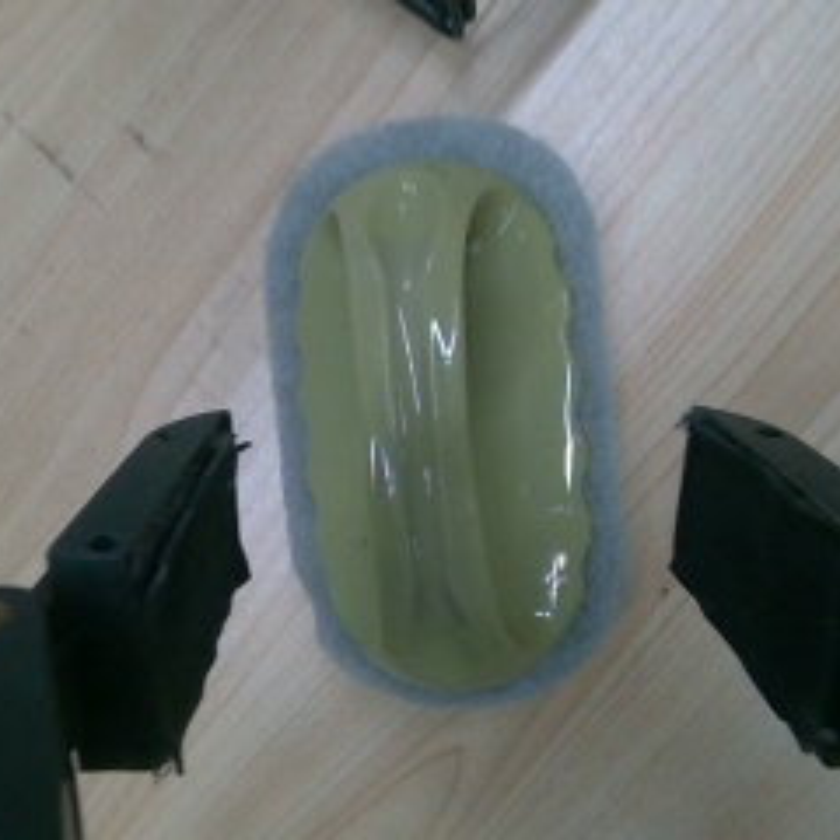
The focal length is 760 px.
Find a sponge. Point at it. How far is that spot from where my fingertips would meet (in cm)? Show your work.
Where the fingertips would meet: pixel (446, 470), depth ~ 11.4 cm
Sponge: pixel (435, 330), depth ~ 15.2 cm
Ahead = object depth - fingertip depth = 15.2 - 11.4 = 3.8 cm
Right of the fingertips ~ 0.1 cm
Down from the fingertips ~ -2.5 cm
Total distance = sqrt(ahead**2 + right**2 + down**2) = sqrt(3.8**2 + 0.1**2 + (-2.5)**2) = 4.5 cm
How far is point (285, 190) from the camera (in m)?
0.20
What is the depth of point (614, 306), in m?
0.19
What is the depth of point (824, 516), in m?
0.07
